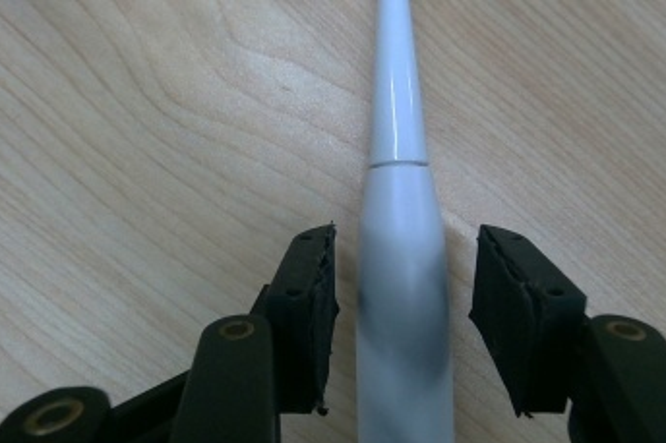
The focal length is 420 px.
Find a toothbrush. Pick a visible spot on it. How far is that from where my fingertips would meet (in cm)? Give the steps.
Where the fingertips would meet: pixel (404, 256), depth ≈ 11.2 cm
Toothbrush: pixel (403, 362), depth ≈ 8.8 cm
Forward = object depth − fingertip depth = 8.8 − 11.2 = -2.4 cm
Right of the fingertips ≈ -0.2 cm
Down from the fingertips ≈ 2.1 cm
Distance = √(forward² + right² + down²) = √((-2.4)² + (-0.2)² + 2.1²) = 3.2 cm
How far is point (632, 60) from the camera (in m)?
0.124
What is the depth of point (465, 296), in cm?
12.3
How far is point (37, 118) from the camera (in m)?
0.119
